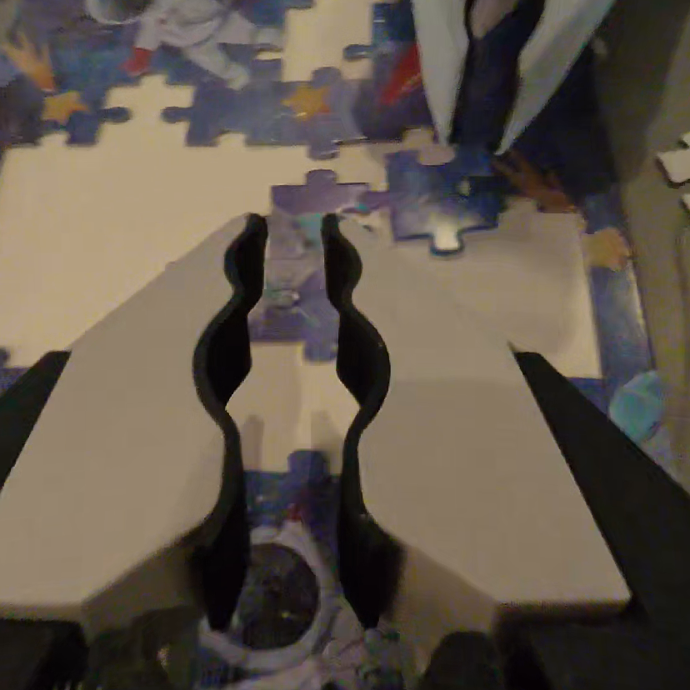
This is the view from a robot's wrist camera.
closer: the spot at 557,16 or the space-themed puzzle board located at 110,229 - The spot at 557,16
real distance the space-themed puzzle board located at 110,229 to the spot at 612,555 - 7.0 in
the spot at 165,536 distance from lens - 2.8 in
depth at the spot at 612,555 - 2.9 in
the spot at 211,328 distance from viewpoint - 3.9 in
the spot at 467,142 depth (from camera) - 8.5 in
